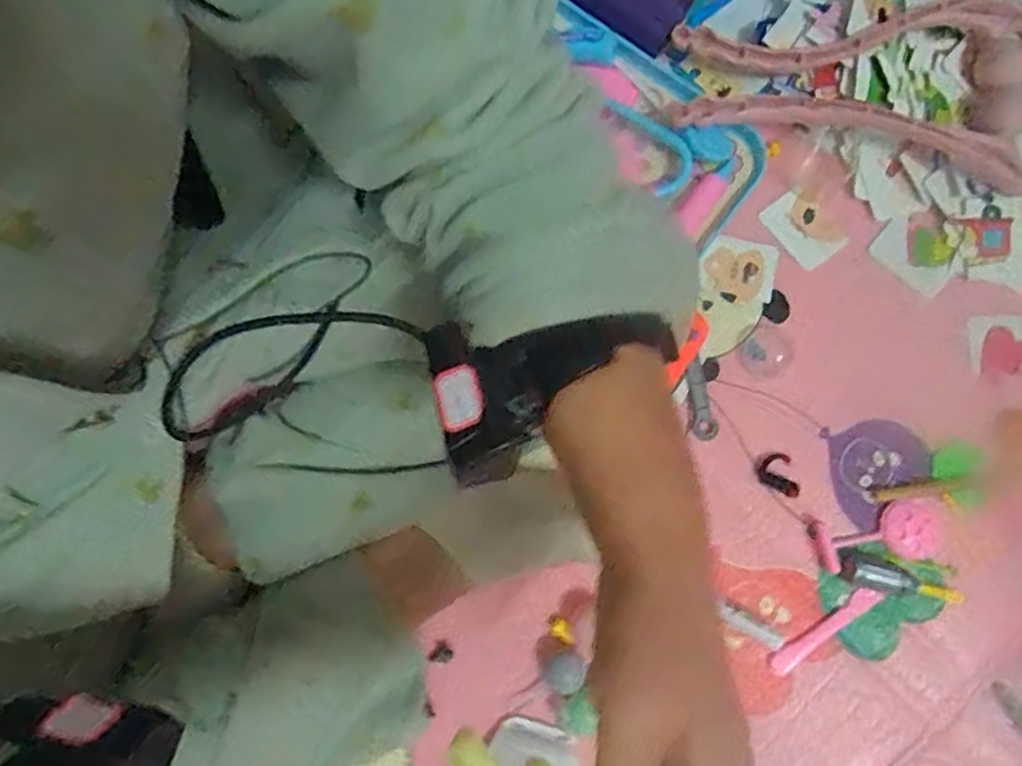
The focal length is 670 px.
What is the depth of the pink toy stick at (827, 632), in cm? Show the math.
Edges: (771, 671), (874, 590)
Physical span across the line of sight ≈ 9.8 cm
Apparent span = √((874 - 771)² + (671 - 590)²) = 131 px
Distance from the camera = focal length × physical span / apparent span = 670 × 9.8 / 131 = 50.1 cm
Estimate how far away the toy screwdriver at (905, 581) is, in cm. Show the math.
Edges: (839, 548), (955, 602)
Physical span across the line of sight ≈ 9.5 cm
Apparent span = √((955 - 839)² + (602 - 548)²) = 128 px
Distance from the camera = focal length × physical span / apparent span = 670 × 9.5 / 128 = 49.7 cm
